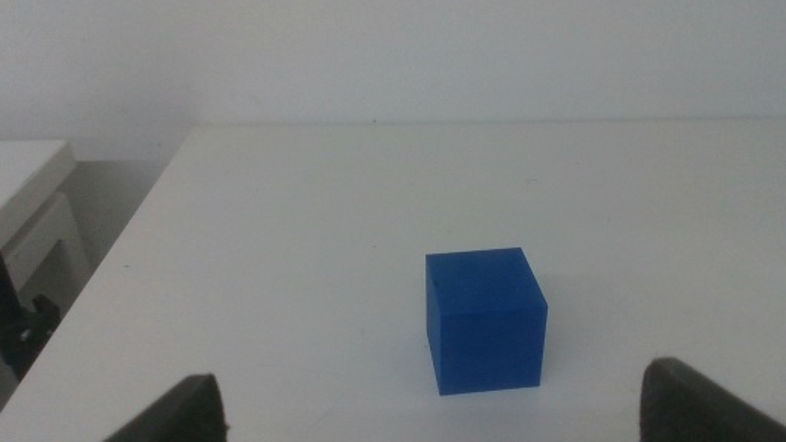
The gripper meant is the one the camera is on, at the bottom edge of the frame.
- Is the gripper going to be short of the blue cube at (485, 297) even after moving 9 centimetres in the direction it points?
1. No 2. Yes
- 2
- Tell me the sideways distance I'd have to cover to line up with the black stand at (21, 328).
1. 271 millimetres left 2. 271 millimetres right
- 1
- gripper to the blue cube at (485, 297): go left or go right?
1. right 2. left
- 1
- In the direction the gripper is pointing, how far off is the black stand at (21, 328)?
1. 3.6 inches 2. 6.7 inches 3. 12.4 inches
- 3
